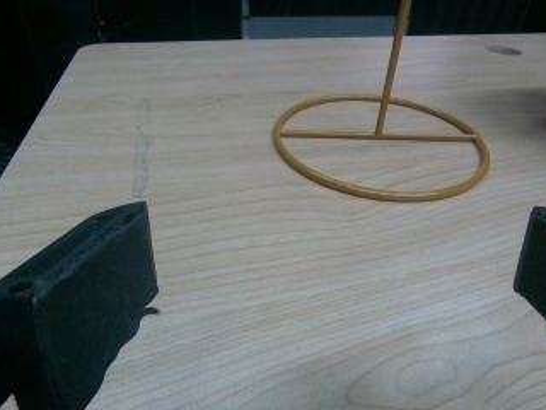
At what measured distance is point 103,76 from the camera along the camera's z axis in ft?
1.273

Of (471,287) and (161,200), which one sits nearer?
(471,287)

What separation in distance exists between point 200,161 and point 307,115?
111 mm

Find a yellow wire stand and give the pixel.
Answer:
(383, 146)

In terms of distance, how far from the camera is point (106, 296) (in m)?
0.072

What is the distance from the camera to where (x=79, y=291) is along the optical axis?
0.065 metres

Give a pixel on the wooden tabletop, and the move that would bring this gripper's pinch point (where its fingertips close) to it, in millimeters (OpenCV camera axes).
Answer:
(220, 248), offset (-44, 14, 75)

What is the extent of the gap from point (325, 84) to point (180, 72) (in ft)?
0.504

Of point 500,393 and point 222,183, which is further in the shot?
point 222,183

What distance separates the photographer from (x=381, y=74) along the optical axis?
408mm

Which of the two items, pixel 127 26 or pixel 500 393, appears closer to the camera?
pixel 500 393

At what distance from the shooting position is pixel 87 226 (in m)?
0.078

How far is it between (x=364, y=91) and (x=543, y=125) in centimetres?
16.3

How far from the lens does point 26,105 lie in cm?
129.1

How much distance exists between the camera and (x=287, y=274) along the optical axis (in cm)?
17.4

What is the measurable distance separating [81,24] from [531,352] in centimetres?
148.4

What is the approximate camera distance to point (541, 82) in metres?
0.397

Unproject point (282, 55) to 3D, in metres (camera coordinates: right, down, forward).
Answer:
(0.012, -0.184, 0.456)

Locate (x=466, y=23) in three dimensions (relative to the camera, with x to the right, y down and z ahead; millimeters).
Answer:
(1224, -1150, 2243)
